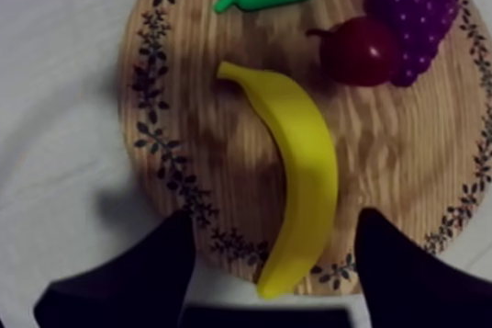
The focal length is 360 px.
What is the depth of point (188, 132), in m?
0.216
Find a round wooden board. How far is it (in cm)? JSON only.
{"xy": [412, 157], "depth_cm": 25.6}
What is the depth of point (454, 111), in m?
0.266
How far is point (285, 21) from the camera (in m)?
0.237
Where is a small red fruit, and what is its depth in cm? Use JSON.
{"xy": [361, 50], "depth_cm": 20.9}
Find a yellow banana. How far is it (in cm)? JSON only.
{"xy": [301, 166], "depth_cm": 20.2}
